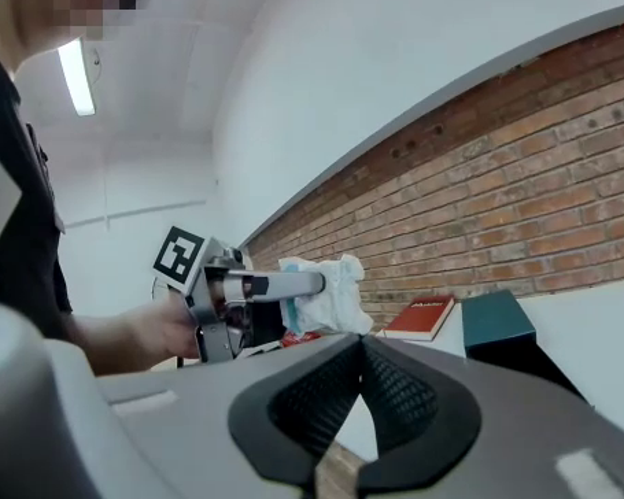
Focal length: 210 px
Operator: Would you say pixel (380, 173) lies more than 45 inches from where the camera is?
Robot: No
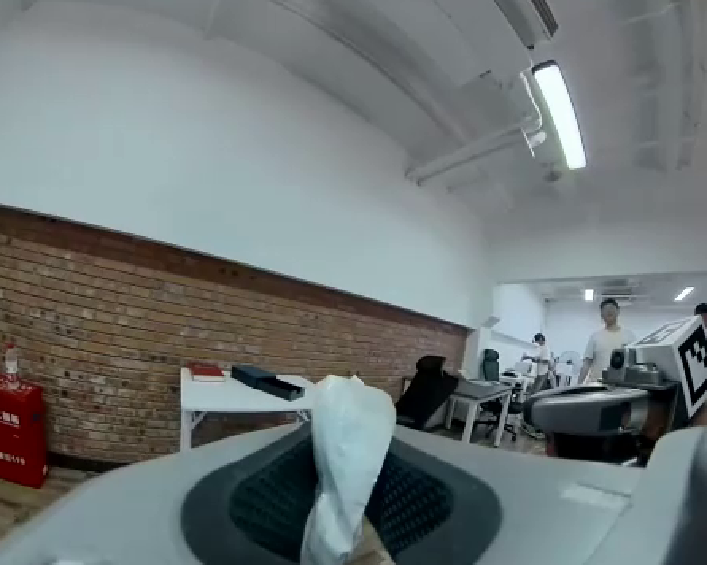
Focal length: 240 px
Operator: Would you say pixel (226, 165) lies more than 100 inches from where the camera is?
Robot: No
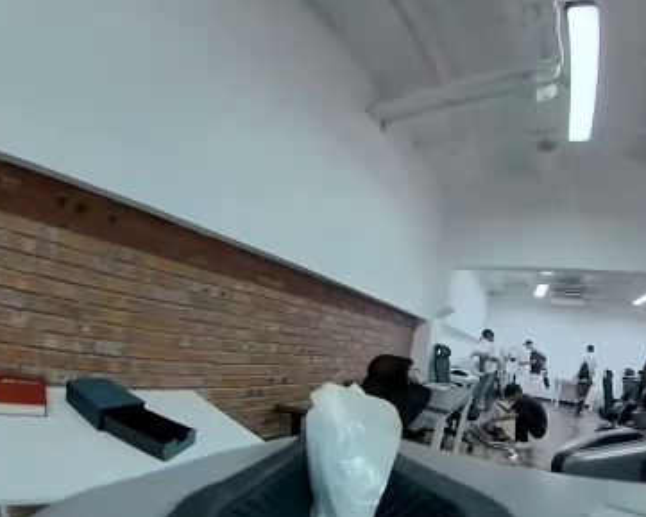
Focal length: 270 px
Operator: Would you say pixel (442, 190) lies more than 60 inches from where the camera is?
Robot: Yes
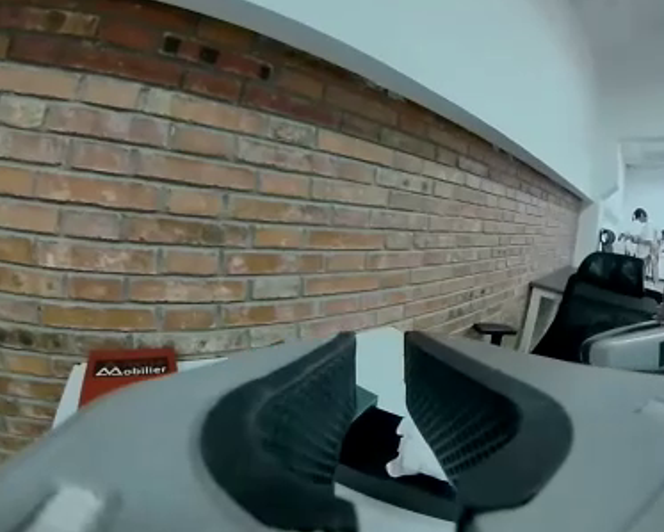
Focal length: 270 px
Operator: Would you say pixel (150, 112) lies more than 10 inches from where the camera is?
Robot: Yes
